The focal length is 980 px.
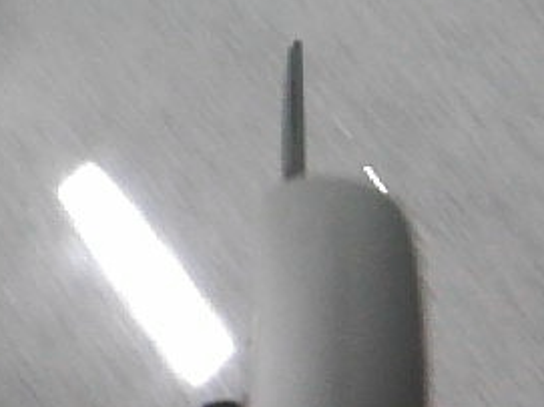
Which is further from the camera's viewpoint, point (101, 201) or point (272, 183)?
point (101, 201)

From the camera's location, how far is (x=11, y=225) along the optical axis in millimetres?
612

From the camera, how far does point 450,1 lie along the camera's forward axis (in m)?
0.519

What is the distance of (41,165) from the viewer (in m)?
0.631

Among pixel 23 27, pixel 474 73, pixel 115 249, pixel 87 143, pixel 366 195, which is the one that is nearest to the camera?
pixel 366 195

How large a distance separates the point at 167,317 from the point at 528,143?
199 mm

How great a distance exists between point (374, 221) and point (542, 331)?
1.101ft

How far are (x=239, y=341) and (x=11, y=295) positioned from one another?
0.174 m

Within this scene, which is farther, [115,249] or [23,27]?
[23,27]

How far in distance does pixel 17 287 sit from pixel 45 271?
0.020 m

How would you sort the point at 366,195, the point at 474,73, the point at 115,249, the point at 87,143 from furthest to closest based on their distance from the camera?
the point at 87,143 > the point at 115,249 > the point at 474,73 > the point at 366,195

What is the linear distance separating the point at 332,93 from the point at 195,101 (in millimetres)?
97

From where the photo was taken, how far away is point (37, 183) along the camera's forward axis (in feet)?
2.043

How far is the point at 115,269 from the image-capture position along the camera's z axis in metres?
0.541

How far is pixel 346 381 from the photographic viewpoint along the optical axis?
0.063 m

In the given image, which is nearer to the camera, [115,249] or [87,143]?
[115,249]

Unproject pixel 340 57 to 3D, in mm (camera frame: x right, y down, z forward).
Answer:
(38, -81, 539)

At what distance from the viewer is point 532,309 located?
1.303 ft

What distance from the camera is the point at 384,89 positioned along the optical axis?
50.8 centimetres

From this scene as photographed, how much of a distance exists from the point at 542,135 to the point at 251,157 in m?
0.162

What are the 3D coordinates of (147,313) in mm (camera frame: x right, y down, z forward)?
(-64, 57, 510)

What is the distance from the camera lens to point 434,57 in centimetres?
50.2

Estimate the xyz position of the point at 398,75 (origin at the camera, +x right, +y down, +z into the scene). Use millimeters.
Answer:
(66, -67, 509)
